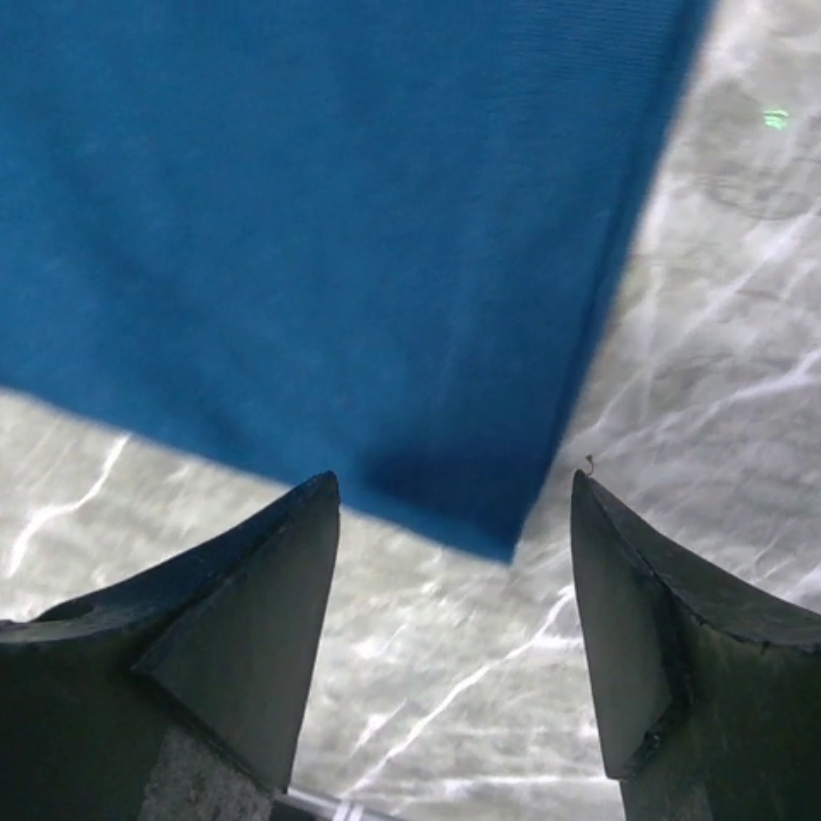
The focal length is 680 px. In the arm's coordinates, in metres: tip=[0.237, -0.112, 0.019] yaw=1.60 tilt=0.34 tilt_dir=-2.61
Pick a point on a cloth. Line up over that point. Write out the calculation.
Cloth: pixel (288, 240)
Where the gripper would land: (460, 458)
Offset right in the picture ~ -0.036 m
Offset up in the picture ~ 0.051 m
Picture right, in the arm's axes = (cos(yaw), sin(yaw)) = (cos(1.60), sin(1.60)) = (-0.029, 1.000)
Picture up, in the arm's axes = (-sin(yaw), cos(yaw)) = (-1.000, -0.029)
Move = offset right * picture right + offset up * picture up = -0.036 * (-0.029, 1.000) + 0.051 * (-1.000, -0.029) = (-0.050, -0.037) m
New position = tip + move = (0.237, -0.112) + (-0.050, -0.037) = (0.187, -0.149) m
Length of the move = sqrt((-0.050)**2 + (-0.037)**2) = 0.062 m
Already lined up (within 0.02 m)? 0.062 >= 0.02, so no
